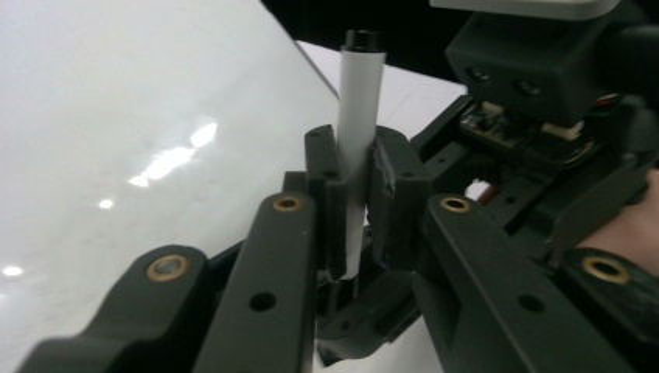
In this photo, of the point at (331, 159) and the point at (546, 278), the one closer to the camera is the point at (546, 278).
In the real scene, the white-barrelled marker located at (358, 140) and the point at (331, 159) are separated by 13 millimetres, point to point.
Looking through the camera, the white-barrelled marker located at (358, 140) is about 102 millimetres away.
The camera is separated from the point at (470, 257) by 63 millimetres.
